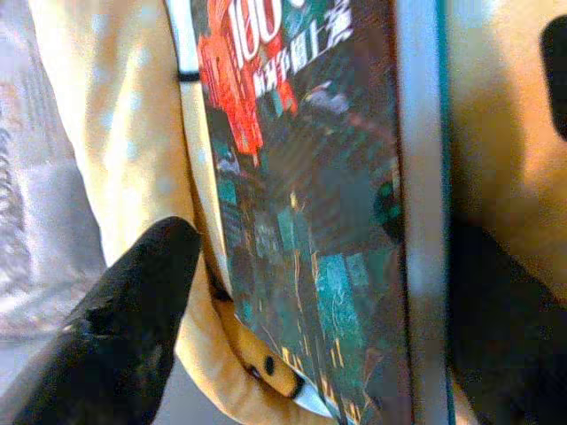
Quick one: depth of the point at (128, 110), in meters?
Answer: 0.195 m
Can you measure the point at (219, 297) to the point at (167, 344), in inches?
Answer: 6.3 in
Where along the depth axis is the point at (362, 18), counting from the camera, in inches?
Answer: 2.5 in
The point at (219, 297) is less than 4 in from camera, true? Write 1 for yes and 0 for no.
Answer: 0
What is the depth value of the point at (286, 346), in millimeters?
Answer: 148 mm
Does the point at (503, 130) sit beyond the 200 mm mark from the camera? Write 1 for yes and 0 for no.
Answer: 0
